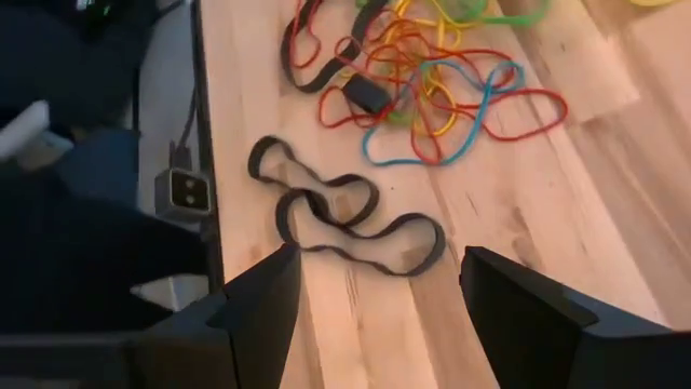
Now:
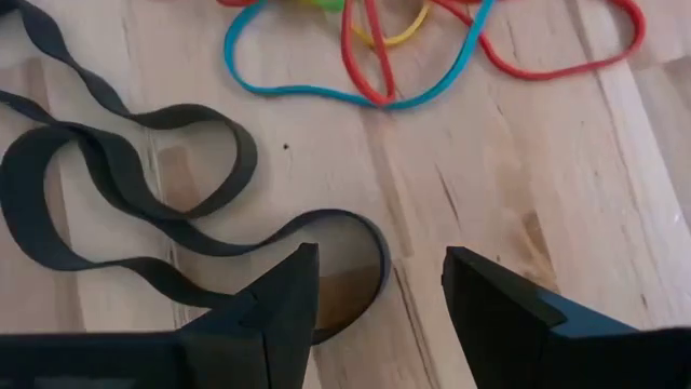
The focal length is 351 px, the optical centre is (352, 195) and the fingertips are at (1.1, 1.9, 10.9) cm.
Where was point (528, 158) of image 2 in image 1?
[512, 181]
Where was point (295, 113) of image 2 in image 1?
[395, 172]
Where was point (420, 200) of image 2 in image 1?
[458, 207]
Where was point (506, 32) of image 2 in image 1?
[496, 119]
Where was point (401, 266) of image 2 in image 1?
[451, 241]
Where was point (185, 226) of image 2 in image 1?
[347, 229]
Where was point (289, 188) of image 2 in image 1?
[394, 208]
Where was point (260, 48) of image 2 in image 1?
[378, 144]
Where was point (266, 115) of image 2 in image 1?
[382, 175]
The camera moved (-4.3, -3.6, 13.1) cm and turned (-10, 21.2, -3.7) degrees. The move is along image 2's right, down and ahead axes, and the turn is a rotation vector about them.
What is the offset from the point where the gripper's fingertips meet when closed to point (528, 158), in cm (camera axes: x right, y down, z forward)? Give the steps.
Match in image 1: (512, 181)
Lens distortion: small
Without the rotation = (512, 181) rotated by (10, -21.2, 3.7) degrees = (376, 128)
Shift in x = 376 − 528 = -152 px
Pixels from centre = 376 − 352 = 24 px
Depth = (focal length × move right − pixels from centre × move ahead) / shift = (351 × (-4.3) − 24 × 13.1) / (-152) = (-1509.3 − 314.4) / (-152) = -1823.7 / (-152) = 12.0 cm
Right of the camera = (x − centre x) × depth / focal length = (528 − 352) × 12.0 / 351 = 6.0 cm
Down from the camera = (y − centre y) × depth / focal length = (158 − 195) × 12.0 / 351 = -1.3 cm
From the fingertips = (right, down, depth) − fingertips = (6.0, -1.3, 12.0) − (1.1, 1.9, 10.9) = (4.9, -3.2, 1.1) cm
If I closed now, would that point be between the fingertips? no
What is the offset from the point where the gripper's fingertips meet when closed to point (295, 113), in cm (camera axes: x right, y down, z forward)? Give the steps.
Match in image 1: (395, 172)
Lens distortion: small
Without the rotation = (395, 172) rotated by (10, -21.2, 3.7) degrees = (266, 106)
Shift in x = 266 − 295 = -29 px
Pixels from centre = 266 − 352 = -86 px
Depth = (focal length × move right − pixels from centre × move ahead) / shift = (351 × (-4.3) − (-86) × 13.1) / (-29) = (-1509.3 − (-1126.6)) / (-29) = -382.7 / (-29) = 13.2 cm
Right of the camera = (x − centre x) × depth / focal length = (295 − 352) × 13.2 / 351 = -2.1 cm
Down from the camera = (y − centre y) × depth / focal length = (113 − 195) × 13.2 / 351 = -3.1 cm
From the fingertips = (right, down, depth) − fingertips = (-2.1, -3.1, 13.2) − (1.1, 1.9, 10.9) = (-3.2, -5.0, 2.3) cm
If I closed now, would that point be between the fingertips? no
